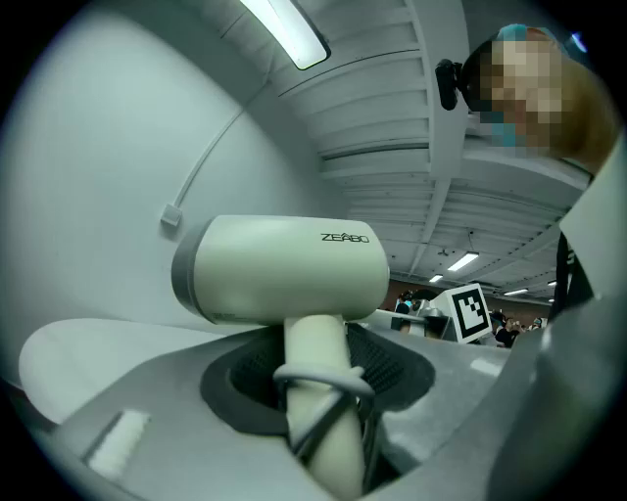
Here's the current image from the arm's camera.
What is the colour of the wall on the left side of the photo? White
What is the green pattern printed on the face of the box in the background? The pattern on the box is not green; it is a black and white square marker.
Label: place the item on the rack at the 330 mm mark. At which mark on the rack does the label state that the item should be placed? The label states that the item should be placed at the 330 mm mark.
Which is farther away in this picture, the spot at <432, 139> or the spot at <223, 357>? The spot at <432, 139>
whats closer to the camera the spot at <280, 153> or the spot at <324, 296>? The spot at <324, 296>
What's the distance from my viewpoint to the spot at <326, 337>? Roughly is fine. 8 cm
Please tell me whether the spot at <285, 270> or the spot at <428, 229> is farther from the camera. The spot at <428, 229>
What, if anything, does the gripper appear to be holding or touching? Apparently a hair dryer, by its handle
